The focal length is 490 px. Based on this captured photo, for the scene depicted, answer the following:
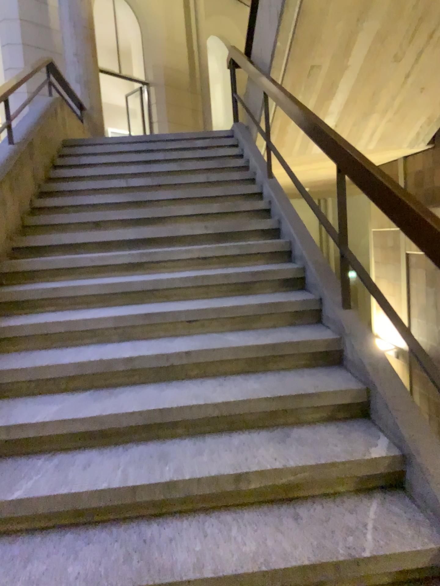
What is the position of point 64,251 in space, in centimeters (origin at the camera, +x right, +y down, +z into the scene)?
(-107, -24, 339)

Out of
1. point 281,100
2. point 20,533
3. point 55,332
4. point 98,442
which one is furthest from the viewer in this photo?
point 281,100

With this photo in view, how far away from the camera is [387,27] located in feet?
14.0

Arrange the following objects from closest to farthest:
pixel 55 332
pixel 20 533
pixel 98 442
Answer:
1. pixel 20 533
2. pixel 98 442
3. pixel 55 332

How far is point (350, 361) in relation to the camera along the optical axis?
238cm

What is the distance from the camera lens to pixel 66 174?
183 inches

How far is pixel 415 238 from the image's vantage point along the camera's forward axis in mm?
1724

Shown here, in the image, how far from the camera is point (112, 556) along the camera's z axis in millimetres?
1585

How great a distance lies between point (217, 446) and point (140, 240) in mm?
1914

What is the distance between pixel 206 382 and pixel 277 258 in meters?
1.24

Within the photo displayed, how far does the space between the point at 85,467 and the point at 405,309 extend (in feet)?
4.52

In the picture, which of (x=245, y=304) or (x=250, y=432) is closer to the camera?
(x=250, y=432)

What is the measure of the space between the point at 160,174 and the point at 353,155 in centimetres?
275

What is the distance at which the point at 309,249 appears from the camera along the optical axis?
307 cm

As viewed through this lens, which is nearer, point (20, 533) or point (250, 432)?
point (20, 533)

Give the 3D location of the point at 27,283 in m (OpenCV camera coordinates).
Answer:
(-1.18, -0.02, 3.03)

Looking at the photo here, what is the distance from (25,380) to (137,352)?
538 mm

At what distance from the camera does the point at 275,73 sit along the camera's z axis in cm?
466

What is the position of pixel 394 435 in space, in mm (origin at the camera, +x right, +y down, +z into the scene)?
(685, 581, 1923)

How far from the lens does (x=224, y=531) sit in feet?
5.51

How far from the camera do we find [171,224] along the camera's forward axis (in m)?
3.71

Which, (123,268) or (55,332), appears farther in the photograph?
(123,268)

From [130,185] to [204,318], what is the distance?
2.09 meters
